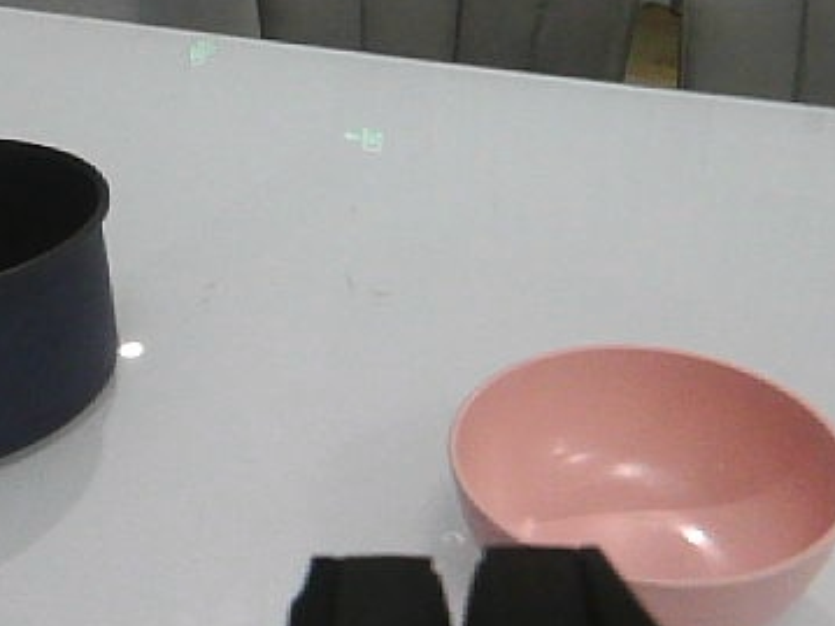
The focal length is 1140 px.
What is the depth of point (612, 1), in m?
1.255
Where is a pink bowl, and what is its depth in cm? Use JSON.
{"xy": [673, 461], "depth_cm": 44.2}
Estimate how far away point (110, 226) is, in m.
0.672
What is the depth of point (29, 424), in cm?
47.2
